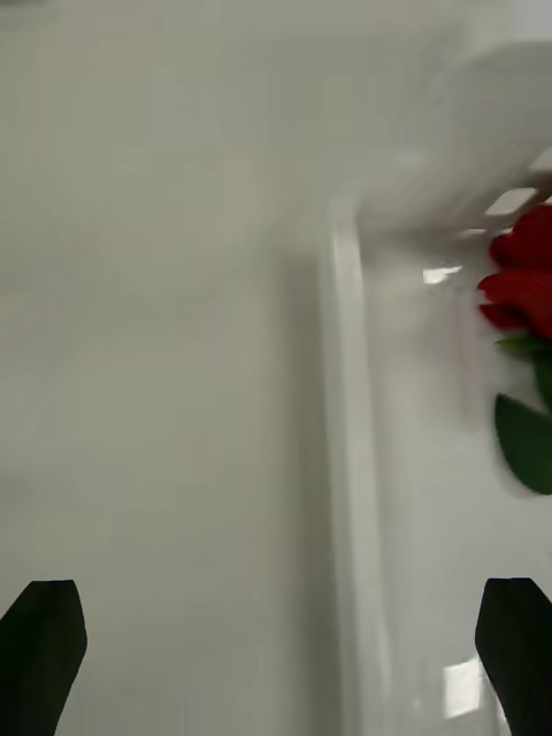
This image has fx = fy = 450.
1. Let me know the depth of the red flower at <523, 276>. Give it in m. Just the number.
0.206
2. Compute the depth of the spot at <294, 515> in camera coordinates. Give it in m. Just the number.
0.232
3. Find the distance between the spot at <205, 669> and the camera. Give it in m. Just the number.
0.225
4. What distance separates the spot at <243, 713> from the camera? Give it in m. Just the number.
0.224
5. Which lies at the greater depth: the spot at <511, 475> or the spot at <501, 161>?
spot at <511, 475>
